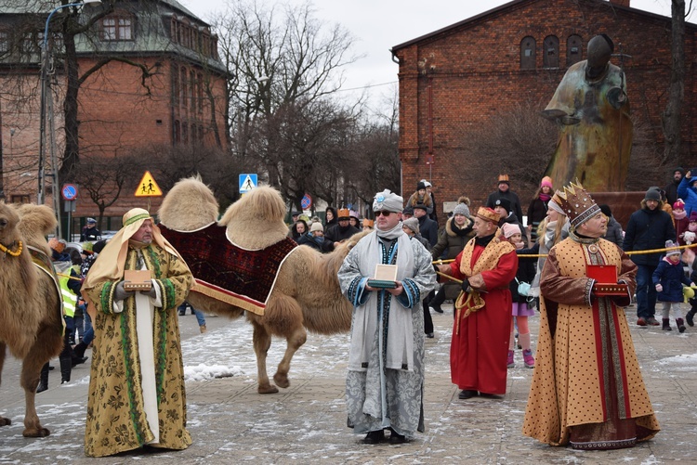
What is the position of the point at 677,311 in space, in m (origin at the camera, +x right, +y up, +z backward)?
(4.67, -1.12, -13.98)

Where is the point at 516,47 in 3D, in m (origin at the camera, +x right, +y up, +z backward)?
(6.88, 7.58, -40.31)

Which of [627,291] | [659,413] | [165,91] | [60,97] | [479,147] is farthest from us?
[165,91]

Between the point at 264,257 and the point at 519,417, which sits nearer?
the point at 519,417

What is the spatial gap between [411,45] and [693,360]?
30.9 meters

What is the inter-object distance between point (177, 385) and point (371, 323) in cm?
153

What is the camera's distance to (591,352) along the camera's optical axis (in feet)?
22.9

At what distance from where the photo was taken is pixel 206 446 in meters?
7.36

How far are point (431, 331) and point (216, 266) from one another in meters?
4.70

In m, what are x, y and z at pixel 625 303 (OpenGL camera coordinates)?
(2.00, -0.52, -7.09)

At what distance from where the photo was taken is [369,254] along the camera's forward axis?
747 centimetres

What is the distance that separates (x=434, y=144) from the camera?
41062mm

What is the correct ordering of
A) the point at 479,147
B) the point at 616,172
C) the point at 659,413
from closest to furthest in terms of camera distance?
the point at 659,413 < the point at 616,172 < the point at 479,147

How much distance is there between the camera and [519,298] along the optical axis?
10.8 m

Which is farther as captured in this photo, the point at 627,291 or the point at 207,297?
the point at 207,297

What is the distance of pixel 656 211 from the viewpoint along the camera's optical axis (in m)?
14.2

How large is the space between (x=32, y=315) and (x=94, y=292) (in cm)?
81

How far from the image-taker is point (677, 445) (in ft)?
23.0

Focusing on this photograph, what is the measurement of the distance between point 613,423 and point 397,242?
6.72ft

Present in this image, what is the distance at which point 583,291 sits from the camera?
22.8ft

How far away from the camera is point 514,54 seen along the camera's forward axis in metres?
40.4

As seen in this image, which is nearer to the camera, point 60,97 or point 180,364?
point 180,364

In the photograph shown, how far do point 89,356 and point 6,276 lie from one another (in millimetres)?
5593
